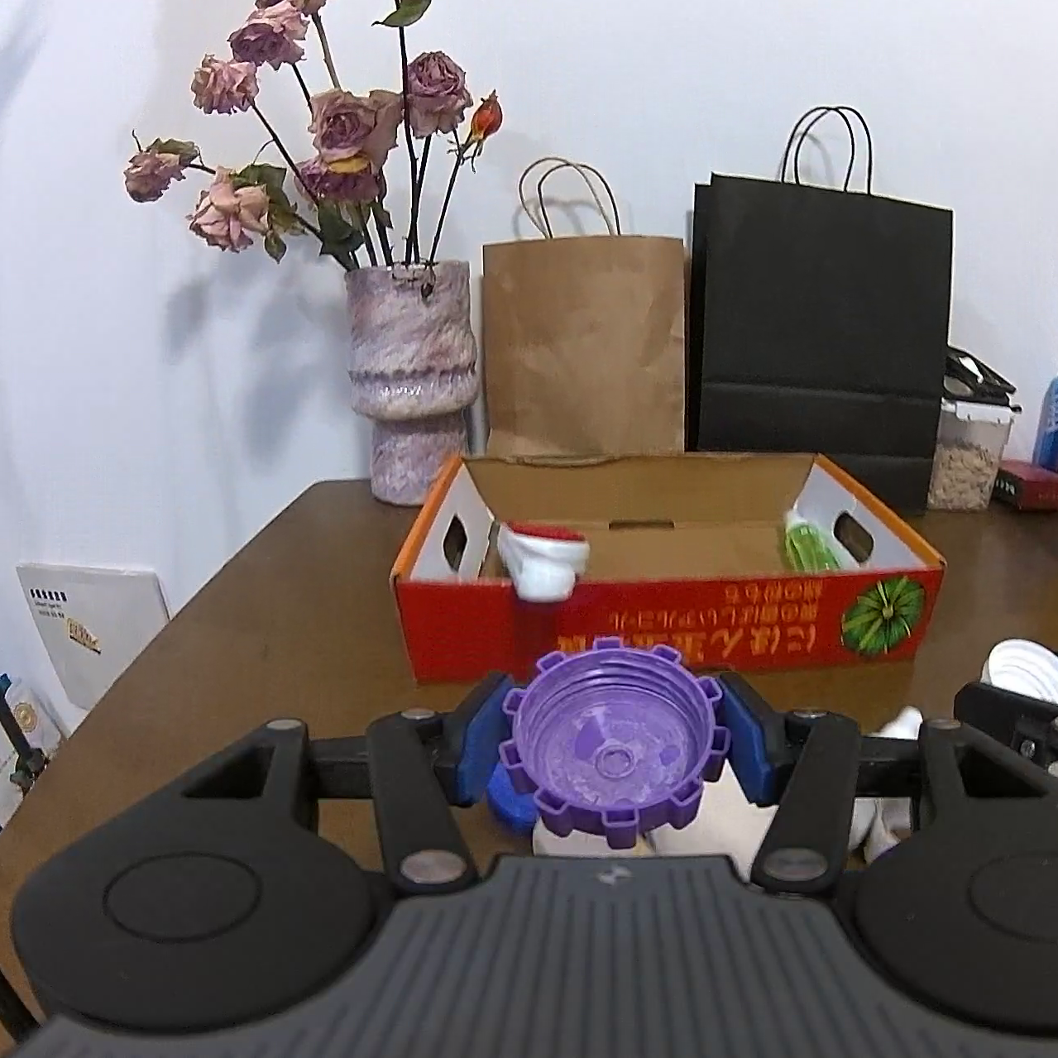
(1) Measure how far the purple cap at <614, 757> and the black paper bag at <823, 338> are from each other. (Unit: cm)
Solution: ~51.9 centimetres
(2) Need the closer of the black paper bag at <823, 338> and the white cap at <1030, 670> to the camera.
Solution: the white cap
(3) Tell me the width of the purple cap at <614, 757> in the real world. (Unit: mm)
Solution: ~48 millimetres
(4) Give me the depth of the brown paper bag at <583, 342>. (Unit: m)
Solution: ~0.598 metres
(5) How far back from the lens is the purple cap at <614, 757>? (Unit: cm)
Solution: ~13.8 centimetres
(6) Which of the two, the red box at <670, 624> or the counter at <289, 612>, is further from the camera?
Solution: the counter
